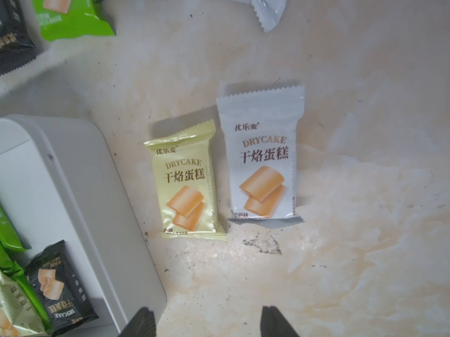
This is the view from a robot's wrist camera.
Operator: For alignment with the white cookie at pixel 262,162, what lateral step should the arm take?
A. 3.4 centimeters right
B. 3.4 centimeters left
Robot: A.
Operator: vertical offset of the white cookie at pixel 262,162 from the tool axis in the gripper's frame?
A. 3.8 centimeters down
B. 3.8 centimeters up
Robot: B.
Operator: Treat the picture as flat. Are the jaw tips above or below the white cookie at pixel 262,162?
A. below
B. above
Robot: A.
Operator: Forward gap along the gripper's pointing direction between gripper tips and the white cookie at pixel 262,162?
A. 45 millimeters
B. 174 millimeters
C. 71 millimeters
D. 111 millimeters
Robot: C.
